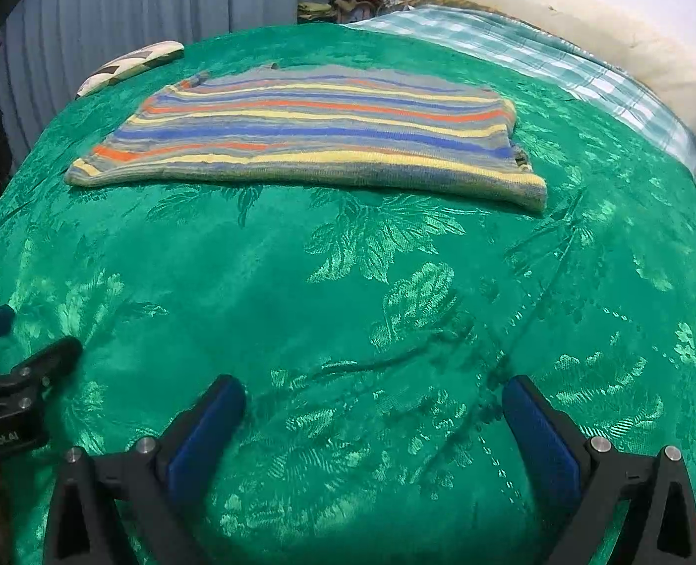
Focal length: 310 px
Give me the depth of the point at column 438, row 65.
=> Around 0.456 meters.
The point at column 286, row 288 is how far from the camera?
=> Around 0.131 meters.
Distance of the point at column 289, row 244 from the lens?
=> Around 0.146 meters.
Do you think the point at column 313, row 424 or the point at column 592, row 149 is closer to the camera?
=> The point at column 313, row 424.
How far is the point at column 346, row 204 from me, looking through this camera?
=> Around 0.163 meters.
